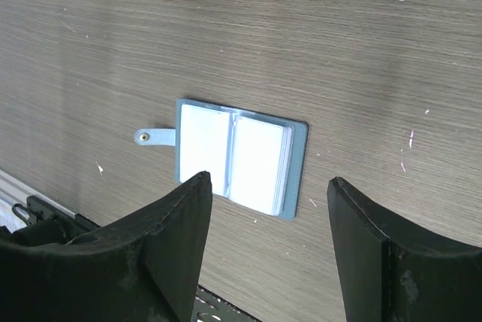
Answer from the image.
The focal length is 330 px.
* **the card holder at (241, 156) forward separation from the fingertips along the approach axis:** 125 millimeters
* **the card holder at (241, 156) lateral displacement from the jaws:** 34 millimeters to the left
